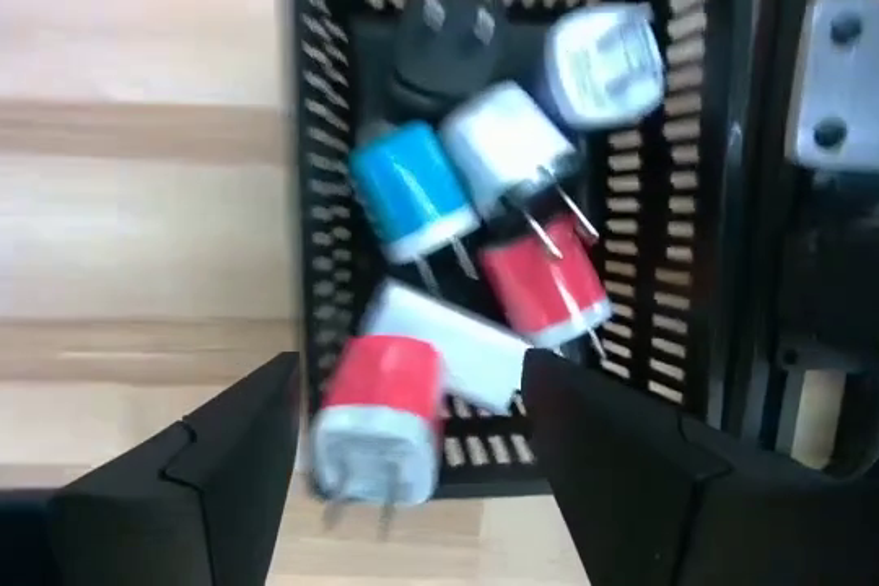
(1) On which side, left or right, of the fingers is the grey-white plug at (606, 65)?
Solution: Right.
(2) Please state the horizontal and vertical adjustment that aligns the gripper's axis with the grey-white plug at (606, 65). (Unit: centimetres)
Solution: 5.3 cm right; 6.3 cm up.
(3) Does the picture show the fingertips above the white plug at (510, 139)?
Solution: No.
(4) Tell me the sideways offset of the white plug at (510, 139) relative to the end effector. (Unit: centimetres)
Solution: 2.8 cm right.
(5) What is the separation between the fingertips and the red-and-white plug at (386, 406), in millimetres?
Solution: 16 mm.
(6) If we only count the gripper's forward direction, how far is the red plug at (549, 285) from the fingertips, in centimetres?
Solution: 5.6 cm.
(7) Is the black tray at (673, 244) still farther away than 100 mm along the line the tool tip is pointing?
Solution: No.
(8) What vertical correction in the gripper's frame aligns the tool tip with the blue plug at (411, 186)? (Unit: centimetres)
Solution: 3.0 cm up.
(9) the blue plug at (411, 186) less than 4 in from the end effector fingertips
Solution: Yes.
